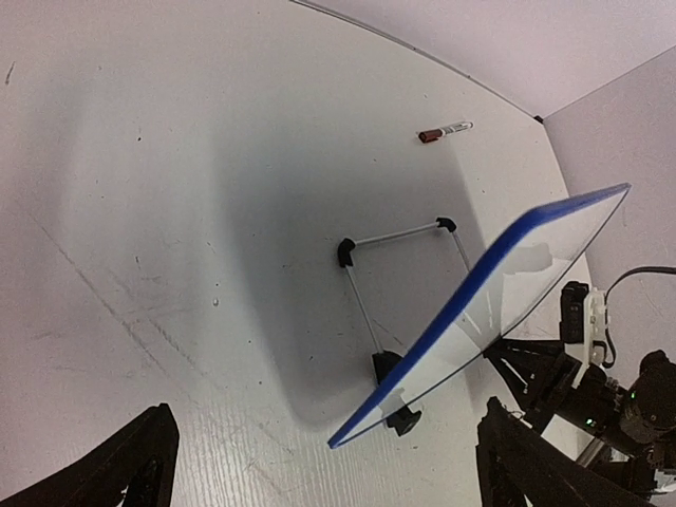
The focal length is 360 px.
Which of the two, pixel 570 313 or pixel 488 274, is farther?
pixel 570 313

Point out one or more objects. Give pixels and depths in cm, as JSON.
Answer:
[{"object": "red cap", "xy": [427, 136], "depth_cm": 42.2}]

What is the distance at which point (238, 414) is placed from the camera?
0.23 metres

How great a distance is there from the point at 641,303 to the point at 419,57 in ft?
2.17

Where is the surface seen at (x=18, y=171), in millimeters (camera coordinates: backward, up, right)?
(-186, 54, -222)

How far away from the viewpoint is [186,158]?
26.1 cm

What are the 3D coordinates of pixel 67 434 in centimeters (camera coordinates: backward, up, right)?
(-16.4, -11.8, -16.5)

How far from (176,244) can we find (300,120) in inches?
6.73

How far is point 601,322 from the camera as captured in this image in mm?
263

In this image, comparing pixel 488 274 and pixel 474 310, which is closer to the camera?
pixel 488 274

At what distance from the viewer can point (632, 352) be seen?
55.5 cm

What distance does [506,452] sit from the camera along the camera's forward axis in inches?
2.94

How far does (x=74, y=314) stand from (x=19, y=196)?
0.306 feet

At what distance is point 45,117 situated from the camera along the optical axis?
0.20 metres

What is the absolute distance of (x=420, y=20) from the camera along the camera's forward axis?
0.48 meters

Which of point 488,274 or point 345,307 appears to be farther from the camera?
point 345,307

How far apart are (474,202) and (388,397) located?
347 mm

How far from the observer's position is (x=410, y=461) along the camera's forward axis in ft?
0.94
